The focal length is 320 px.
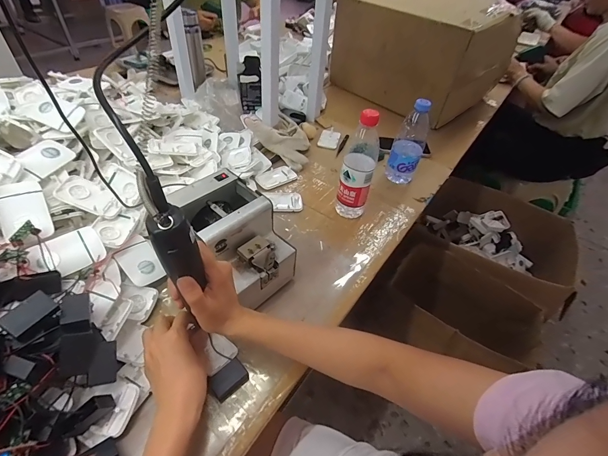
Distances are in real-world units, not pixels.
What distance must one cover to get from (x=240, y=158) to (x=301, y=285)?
372 millimetres

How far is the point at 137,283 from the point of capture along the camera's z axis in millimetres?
520

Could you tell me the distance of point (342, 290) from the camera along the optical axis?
1.877ft

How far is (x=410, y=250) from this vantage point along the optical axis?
1.282 meters

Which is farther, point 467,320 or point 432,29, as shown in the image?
point 467,320

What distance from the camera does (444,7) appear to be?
95.6 centimetres

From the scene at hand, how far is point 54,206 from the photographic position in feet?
1.690

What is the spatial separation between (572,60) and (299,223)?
4.240 feet

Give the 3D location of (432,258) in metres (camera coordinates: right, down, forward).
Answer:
(0.497, 0.119, 1.236)

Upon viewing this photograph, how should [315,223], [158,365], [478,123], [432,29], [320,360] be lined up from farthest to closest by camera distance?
1. [478,123]
2. [432,29]
3. [315,223]
4. [320,360]
5. [158,365]

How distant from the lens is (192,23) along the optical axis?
97.3cm

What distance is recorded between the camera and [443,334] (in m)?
0.971

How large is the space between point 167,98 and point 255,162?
0.535 meters

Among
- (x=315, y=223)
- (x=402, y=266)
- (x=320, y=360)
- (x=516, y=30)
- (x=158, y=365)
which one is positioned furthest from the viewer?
(x=402, y=266)

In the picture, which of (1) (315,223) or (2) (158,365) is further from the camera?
(1) (315,223)

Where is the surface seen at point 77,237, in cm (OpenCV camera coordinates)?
(-34.2, 1.4, 48.4)

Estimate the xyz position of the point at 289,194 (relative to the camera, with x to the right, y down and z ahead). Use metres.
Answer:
(-0.032, -0.077, 0.729)

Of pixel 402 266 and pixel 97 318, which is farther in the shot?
pixel 402 266

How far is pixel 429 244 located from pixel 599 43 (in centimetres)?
82.3

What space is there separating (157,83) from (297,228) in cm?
82.6

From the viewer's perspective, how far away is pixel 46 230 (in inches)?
19.03

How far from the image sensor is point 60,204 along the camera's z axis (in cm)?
52.1

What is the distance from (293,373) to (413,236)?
93.8 cm
